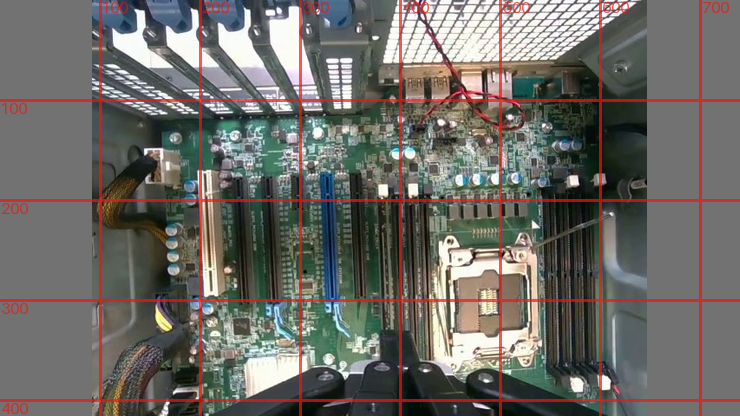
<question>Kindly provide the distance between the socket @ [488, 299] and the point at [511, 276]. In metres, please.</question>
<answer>0.025 meters</answer>
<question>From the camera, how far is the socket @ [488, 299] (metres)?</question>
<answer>0.255 meters</answer>
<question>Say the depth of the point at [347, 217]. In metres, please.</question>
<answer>0.248 meters</answer>
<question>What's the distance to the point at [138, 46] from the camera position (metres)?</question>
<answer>0.138 meters</answer>
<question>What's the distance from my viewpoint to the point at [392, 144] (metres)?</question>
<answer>0.249 meters</answer>
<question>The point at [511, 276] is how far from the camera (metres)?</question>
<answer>0.254 meters</answer>
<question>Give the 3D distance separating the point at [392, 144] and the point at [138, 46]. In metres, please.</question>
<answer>0.159 meters</answer>
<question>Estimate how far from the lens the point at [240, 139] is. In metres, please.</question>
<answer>0.243 meters</answer>
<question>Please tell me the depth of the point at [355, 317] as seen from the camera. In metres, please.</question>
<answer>0.251 meters</answer>
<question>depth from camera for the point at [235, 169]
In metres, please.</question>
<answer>0.244 meters</answer>
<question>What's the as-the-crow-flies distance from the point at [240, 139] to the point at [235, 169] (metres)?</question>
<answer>0.022 meters</answer>
